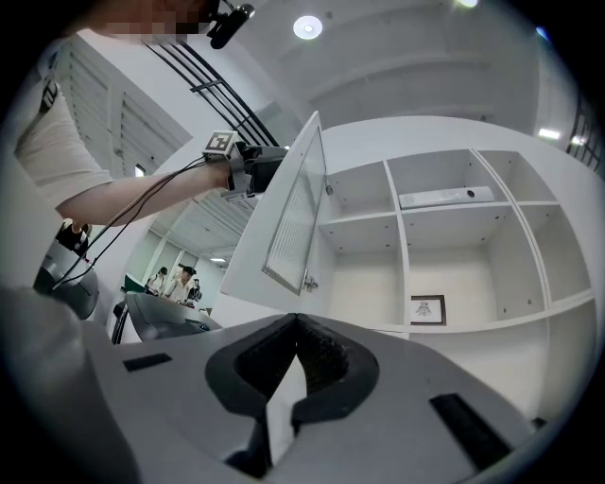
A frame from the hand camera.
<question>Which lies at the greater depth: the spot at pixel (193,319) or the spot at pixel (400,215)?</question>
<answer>the spot at pixel (193,319)</answer>
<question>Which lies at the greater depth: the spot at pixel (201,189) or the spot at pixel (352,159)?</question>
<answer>the spot at pixel (352,159)</answer>
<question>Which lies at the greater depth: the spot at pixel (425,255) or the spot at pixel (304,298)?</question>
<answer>the spot at pixel (425,255)</answer>
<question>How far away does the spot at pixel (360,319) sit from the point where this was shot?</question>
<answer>I'd estimate 47.8 centimeters.</answer>
